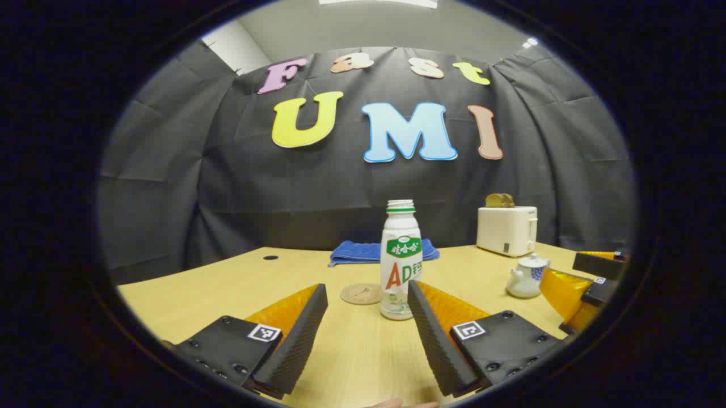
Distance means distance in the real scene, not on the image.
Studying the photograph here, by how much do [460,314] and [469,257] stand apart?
522 mm

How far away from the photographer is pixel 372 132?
2.157 ft

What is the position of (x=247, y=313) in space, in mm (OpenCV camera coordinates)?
(-220, 230, 234)

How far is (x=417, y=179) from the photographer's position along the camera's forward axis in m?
0.66

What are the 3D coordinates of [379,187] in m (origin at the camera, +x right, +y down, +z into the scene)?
(0.060, -0.080, 0.668)

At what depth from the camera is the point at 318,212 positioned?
0.69m

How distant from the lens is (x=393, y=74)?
0.65 m

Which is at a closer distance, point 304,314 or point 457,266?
point 304,314

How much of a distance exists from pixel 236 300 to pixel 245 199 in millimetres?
557

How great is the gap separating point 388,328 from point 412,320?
44mm

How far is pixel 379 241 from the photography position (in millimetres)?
689

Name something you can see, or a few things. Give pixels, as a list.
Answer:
- white water bottle (400, 260)

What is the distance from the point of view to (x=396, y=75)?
2.135 ft

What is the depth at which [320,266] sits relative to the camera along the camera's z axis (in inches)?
21.00

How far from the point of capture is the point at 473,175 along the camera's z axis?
641 mm

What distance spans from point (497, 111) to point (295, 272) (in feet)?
3.95

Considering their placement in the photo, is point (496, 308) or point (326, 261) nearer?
point (496, 308)

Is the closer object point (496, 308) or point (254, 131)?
point (496, 308)
